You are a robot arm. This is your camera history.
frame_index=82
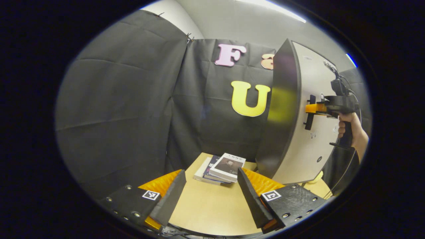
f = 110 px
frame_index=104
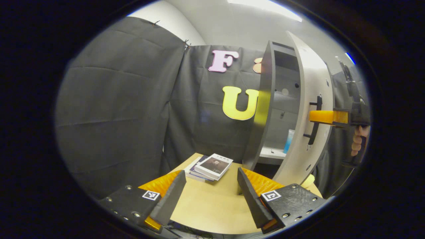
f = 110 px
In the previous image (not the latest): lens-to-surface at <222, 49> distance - 882 millimeters.
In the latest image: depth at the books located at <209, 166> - 639 millimeters.
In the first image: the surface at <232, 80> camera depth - 899 millimeters.
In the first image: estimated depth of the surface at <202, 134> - 956 millimeters.
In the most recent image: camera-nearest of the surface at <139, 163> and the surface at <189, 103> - The surface at <139, 163>.
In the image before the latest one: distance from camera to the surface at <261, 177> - 105 millimeters.
